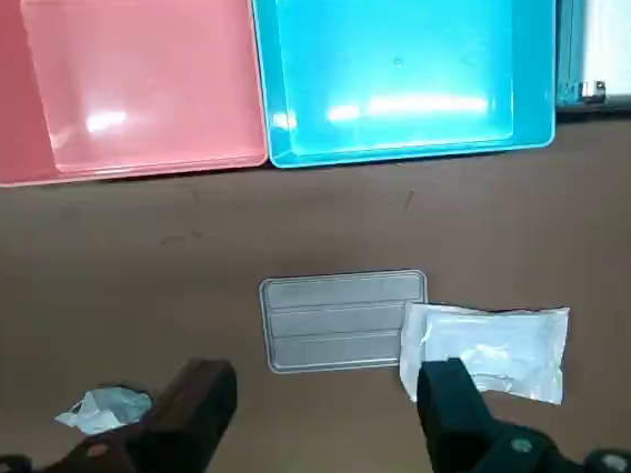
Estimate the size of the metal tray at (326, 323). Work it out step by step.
True size ≈ 20.4 cm
Edges: (263, 327), (402, 317)
Size in pixels = sqrt((402 - 263)^2 + (327 - 317)^2) = 139 px
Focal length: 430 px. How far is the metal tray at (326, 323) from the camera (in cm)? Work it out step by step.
Distance = focal length * true size / size in pixels = 430 * 20.4 / 139 = 63.1 cm
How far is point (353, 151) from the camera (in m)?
0.58
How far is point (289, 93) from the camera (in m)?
0.57
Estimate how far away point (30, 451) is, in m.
0.66
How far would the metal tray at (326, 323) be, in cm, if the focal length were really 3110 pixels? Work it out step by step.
Distance = focal length * true size / size in pixels = 3110 * 20.4 / 139 = 456.4 cm
